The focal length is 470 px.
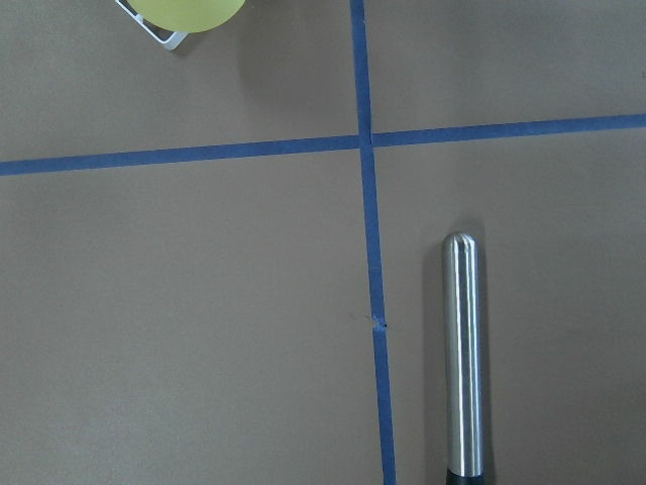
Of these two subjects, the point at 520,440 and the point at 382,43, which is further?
the point at 520,440

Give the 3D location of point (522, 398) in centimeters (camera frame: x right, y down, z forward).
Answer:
(15.1, 11.6, 35.6)

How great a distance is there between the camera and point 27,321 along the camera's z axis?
35.0 cm

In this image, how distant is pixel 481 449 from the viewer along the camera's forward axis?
342mm

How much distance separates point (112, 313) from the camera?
1.149ft

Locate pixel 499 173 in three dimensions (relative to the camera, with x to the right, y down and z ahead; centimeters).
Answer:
(12.8, -5.3, 34.3)

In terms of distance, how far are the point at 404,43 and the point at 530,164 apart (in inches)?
4.97

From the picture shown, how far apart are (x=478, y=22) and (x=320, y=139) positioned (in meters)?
0.140

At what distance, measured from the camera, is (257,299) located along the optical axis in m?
0.349

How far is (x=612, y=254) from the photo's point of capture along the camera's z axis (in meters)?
0.348

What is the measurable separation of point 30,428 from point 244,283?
0.200 metres

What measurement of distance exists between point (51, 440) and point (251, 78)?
1.022ft

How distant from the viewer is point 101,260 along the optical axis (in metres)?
0.347

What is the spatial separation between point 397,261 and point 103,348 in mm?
229

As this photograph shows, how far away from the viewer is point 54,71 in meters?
0.337

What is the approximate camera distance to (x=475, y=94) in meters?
0.339

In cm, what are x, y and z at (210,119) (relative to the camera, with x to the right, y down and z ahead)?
(-8.2, -9.1, 34.0)

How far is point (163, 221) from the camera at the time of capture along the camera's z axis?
0.345 metres

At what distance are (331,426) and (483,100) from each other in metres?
0.267
